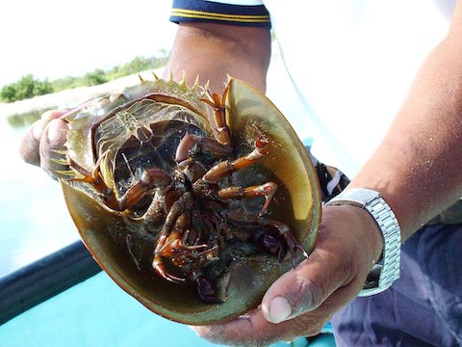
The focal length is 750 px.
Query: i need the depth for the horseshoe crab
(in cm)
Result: 48.6
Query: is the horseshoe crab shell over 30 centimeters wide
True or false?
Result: False.
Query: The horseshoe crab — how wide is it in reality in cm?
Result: 17.8
